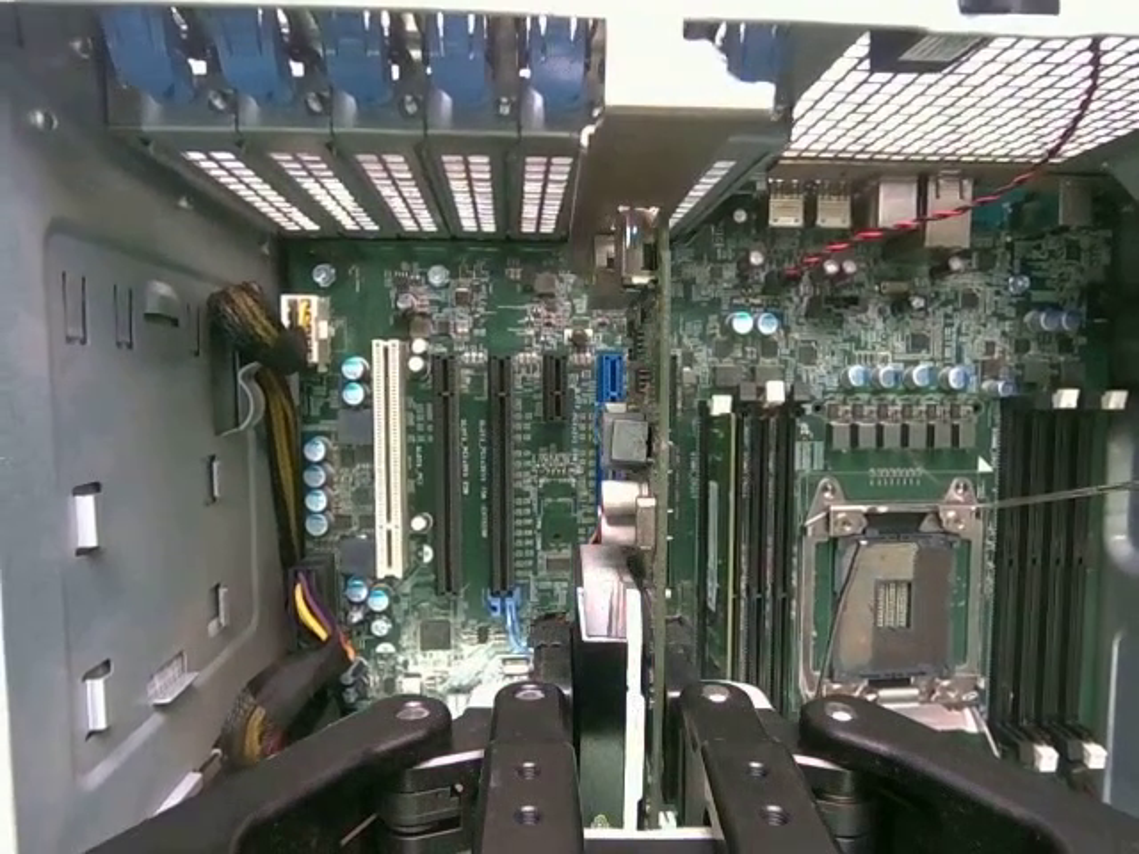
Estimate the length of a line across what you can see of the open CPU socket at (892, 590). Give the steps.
Actual span ≈ 7.8 cm
Endpoints: (799, 589), (983, 591)
Span in the image = √((983 - 799)² + (591 - 589)²) = 184 px
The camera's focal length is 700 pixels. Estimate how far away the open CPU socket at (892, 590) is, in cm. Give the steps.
Depth = focal length · actual span / span in the image = 700 · 7.8 / 184 = 29.7 cm
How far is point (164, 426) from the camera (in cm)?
17.6
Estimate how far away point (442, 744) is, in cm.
9.8
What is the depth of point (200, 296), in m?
0.20
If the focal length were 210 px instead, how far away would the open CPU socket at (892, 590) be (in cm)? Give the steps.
Depth = focal length · actual span / span in the image = 210 · 7.8 / 184 = 8.9 cm
